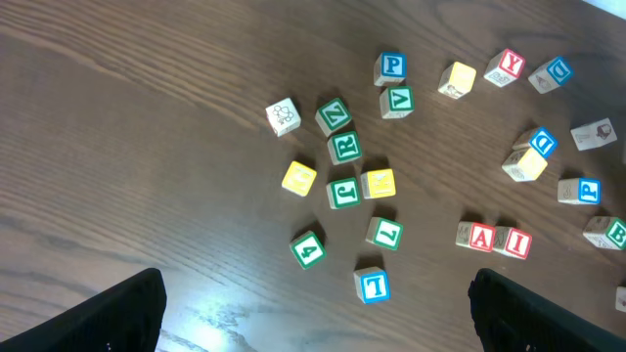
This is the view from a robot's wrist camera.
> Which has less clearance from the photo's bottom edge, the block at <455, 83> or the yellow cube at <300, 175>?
The yellow cube.
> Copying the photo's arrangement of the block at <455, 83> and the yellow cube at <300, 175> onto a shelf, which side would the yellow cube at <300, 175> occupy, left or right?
Left.
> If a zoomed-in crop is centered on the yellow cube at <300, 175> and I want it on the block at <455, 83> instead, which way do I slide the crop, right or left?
Right.
